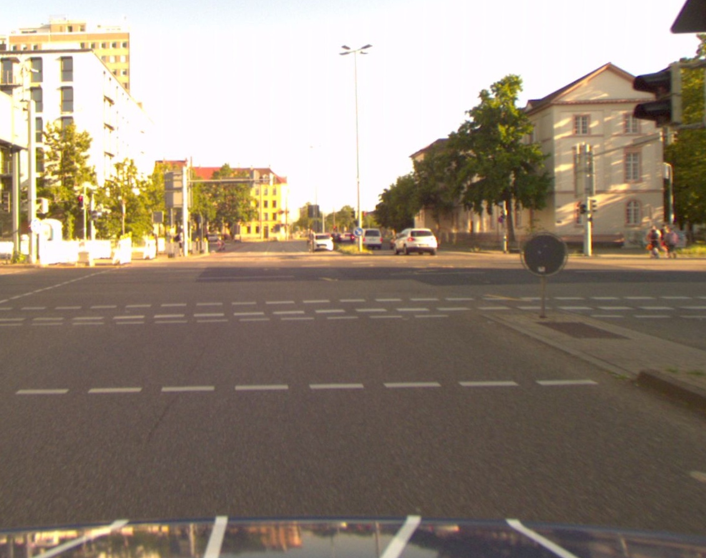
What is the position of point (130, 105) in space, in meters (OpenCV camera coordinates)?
(-26.97, -20.81, 63.03)

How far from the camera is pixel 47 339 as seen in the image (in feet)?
26.2

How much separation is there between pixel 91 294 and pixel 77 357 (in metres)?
7.10

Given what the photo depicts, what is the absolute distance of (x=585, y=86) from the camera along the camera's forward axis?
54.0 meters

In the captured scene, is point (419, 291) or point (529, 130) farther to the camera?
point (529, 130)

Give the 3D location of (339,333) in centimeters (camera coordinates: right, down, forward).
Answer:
(-31, 83, 904)

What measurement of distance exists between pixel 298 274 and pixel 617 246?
3960 cm

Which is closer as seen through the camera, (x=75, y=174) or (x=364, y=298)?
(x=364, y=298)

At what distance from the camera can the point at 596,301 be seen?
13498 millimetres

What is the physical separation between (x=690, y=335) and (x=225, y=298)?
8.42 metres

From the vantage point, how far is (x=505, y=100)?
55.8m

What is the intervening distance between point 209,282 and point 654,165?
49.6m

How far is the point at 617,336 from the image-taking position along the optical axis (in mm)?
9414

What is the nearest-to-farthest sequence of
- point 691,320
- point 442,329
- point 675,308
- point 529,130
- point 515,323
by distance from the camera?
1. point 442,329
2. point 515,323
3. point 691,320
4. point 675,308
5. point 529,130

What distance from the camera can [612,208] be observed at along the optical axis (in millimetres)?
55180

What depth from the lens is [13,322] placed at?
9416 mm

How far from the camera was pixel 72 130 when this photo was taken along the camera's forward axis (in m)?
41.7

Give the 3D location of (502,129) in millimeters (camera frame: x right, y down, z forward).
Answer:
(12180, -13217, 53205)

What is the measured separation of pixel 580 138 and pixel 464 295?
44977 millimetres

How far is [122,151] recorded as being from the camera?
58.5 meters

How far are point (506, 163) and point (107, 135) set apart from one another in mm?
37255

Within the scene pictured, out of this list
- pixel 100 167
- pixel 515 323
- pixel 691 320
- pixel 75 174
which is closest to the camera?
pixel 515 323

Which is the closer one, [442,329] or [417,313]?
[442,329]
